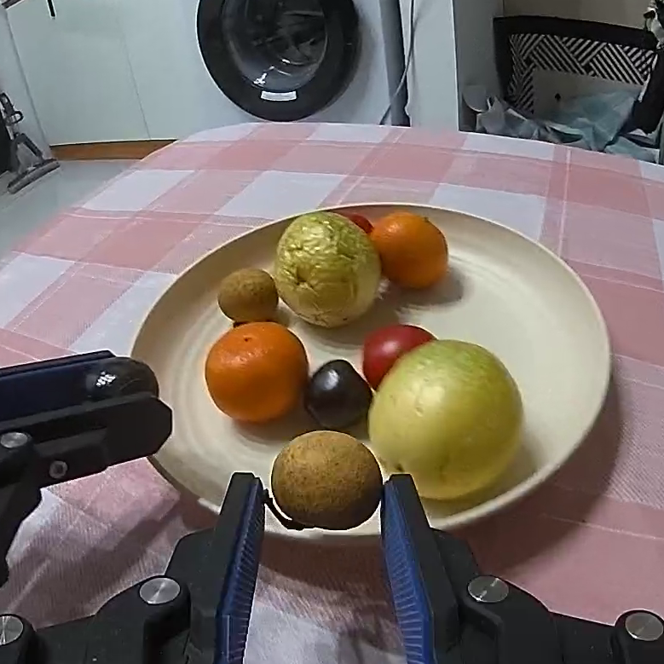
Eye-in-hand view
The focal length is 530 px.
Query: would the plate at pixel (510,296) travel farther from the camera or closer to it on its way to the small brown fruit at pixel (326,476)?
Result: Closer
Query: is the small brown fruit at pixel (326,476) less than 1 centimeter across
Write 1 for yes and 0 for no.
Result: 0
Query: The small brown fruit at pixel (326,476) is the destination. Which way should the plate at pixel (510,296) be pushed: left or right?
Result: Left
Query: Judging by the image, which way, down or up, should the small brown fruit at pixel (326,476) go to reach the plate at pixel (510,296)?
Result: Up
